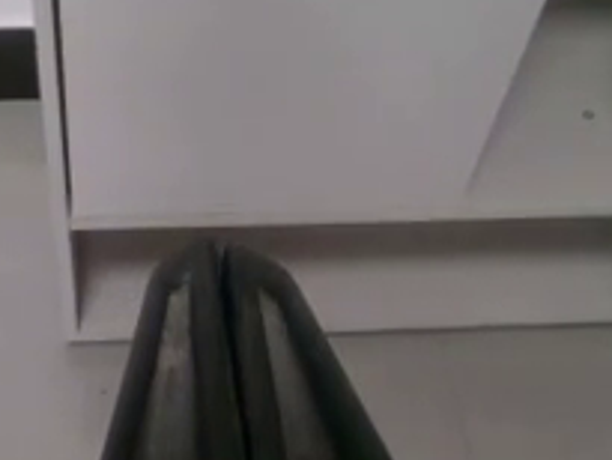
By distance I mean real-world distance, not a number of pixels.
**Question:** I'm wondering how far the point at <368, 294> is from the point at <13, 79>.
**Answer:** about 32.1 cm

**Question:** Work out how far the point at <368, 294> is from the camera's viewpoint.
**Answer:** about 68.5 cm

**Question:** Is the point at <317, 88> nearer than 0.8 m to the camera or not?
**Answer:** yes

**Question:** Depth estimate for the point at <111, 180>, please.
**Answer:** about 51.7 cm

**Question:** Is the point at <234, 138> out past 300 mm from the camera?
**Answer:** yes

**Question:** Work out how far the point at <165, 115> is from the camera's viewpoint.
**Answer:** about 48.9 cm

